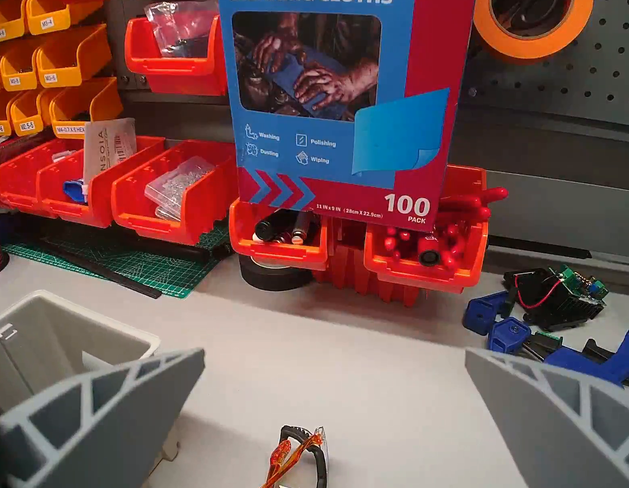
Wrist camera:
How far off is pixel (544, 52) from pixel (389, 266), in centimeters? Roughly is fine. About 24 centimeters
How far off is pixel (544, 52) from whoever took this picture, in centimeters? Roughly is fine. About 32 centimeters
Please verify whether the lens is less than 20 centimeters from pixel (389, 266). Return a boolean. False
